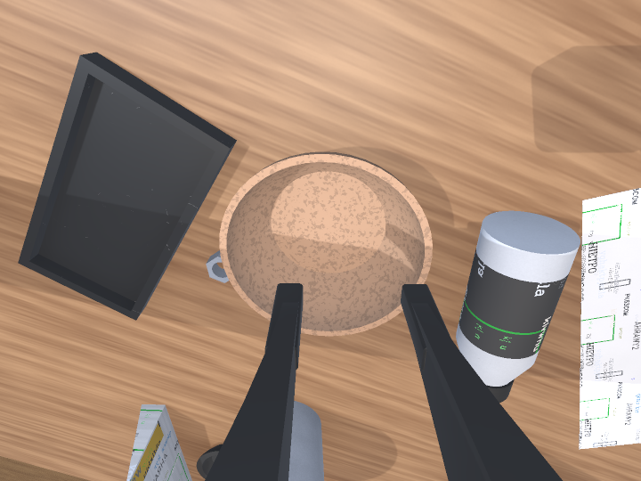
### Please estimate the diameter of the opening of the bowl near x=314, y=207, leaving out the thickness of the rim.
approx. 92 millimetres

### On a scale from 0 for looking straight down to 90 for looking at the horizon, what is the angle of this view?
approx. 30°

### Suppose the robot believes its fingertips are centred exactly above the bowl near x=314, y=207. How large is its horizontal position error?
approx. 24 millimetres

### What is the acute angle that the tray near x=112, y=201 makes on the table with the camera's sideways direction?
approx. 57°

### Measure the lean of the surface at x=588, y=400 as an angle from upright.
approx. 90°

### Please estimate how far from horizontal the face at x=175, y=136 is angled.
approx. 0°

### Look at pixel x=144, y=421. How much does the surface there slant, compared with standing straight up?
approx. 0°

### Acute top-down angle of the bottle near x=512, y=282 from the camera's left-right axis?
approx. 90°

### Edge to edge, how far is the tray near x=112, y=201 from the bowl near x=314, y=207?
approx. 19 millimetres

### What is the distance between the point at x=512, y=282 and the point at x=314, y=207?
approx. 101 millimetres

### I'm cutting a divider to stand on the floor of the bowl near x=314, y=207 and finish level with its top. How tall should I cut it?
approx. 31 millimetres

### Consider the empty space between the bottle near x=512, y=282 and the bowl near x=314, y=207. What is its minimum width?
approx. 28 millimetres

